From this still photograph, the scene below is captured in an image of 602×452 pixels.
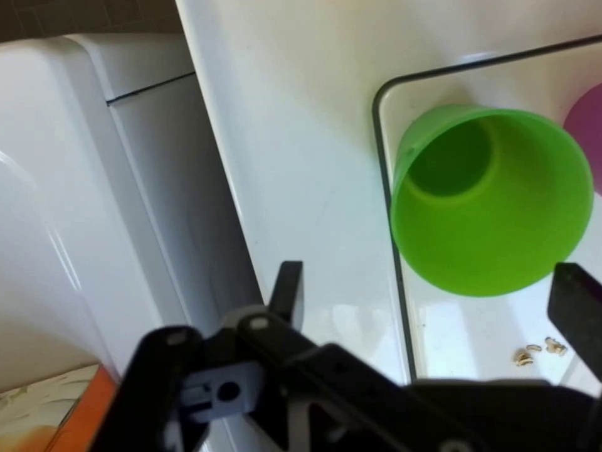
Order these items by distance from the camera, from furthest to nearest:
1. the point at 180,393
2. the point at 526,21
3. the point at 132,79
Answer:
the point at 132,79, the point at 526,21, the point at 180,393

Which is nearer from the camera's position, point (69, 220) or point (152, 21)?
point (69, 220)

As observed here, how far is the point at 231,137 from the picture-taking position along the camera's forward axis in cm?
24.5

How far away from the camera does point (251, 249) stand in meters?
0.270

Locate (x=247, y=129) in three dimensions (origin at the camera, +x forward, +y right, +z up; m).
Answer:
(0.244, -0.028, 0.051)

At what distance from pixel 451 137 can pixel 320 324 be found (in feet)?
0.456

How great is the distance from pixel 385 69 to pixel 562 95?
0.096 m

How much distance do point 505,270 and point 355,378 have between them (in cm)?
13.1

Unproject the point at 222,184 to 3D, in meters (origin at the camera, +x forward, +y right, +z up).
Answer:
(0.473, -0.078, 0.041)

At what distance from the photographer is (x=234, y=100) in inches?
9.37

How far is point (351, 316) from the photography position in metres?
0.291

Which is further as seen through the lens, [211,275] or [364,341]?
[211,275]

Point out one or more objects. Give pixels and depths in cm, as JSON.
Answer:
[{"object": "green bowl", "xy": [492, 244], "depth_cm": 21.0}]

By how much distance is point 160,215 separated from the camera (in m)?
0.311

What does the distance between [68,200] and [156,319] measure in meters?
0.086

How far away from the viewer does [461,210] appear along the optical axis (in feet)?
0.806

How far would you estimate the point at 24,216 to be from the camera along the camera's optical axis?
26.6cm

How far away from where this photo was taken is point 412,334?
298 millimetres
